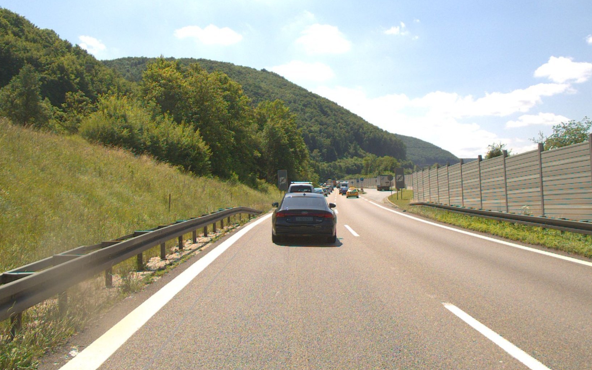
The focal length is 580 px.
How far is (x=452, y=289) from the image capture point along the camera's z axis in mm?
9302

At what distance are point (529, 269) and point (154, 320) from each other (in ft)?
25.8

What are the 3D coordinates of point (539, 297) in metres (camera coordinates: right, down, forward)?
(3.52, 1.56, 8.49)

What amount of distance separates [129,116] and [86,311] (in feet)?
153

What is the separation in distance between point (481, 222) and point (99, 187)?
1512cm

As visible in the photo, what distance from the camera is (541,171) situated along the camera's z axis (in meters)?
22.5

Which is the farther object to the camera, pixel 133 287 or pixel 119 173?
pixel 119 173

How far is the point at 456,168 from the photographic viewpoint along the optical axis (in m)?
36.0

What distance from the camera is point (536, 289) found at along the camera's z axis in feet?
30.6

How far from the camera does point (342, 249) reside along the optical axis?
15.2 meters

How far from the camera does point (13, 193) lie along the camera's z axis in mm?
15556

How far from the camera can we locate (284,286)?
362 inches

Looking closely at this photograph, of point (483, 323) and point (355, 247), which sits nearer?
point (483, 323)

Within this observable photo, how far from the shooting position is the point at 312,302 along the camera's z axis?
8015mm

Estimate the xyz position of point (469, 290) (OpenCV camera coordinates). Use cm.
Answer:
(275, 159, 924)

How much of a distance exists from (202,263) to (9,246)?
3.77 metres

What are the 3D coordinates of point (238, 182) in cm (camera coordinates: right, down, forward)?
(-660, -32, 6695)

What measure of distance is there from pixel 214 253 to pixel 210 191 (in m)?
26.5

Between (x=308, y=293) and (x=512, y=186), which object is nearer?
(x=308, y=293)

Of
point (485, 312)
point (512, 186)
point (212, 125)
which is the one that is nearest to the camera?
point (485, 312)

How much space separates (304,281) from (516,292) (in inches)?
132

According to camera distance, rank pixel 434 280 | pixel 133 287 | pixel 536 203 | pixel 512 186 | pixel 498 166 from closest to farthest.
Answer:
pixel 133 287 → pixel 434 280 → pixel 536 203 → pixel 512 186 → pixel 498 166

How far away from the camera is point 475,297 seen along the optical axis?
8659 millimetres
